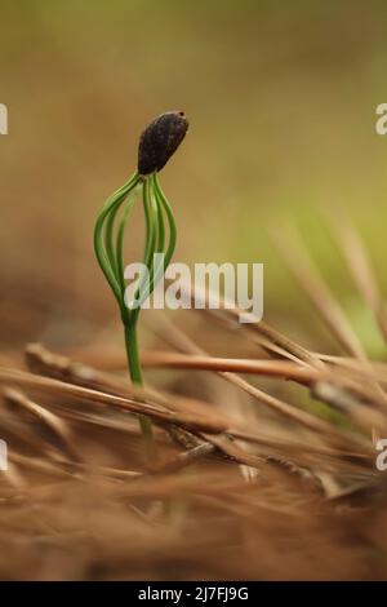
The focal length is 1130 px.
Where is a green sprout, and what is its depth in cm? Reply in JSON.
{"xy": [156, 231], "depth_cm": 13.5}
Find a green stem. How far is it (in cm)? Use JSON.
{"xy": [137, 377], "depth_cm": 13.0}
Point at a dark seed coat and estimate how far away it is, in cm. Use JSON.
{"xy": [160, 141], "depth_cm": 12.4}
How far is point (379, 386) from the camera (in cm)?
13.5
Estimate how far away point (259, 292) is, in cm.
18.2
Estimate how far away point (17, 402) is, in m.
0.141
